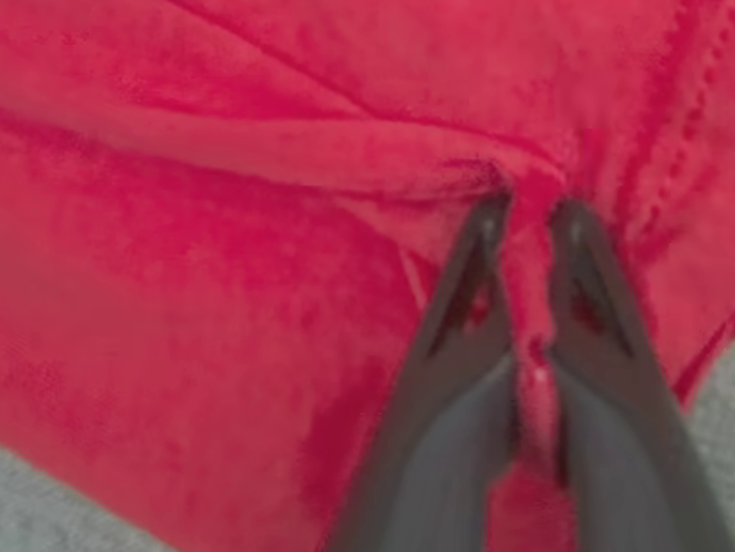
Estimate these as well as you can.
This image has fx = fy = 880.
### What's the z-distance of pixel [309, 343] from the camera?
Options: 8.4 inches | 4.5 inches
4.5 inches

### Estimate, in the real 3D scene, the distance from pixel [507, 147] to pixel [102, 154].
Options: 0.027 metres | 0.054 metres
0.054 metres

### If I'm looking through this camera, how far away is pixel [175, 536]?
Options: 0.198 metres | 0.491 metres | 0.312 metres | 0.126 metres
0.126 metres

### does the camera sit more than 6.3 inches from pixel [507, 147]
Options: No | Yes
No

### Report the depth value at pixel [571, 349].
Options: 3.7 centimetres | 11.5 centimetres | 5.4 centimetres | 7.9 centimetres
7.9 centimetres

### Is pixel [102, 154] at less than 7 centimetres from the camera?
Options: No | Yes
No

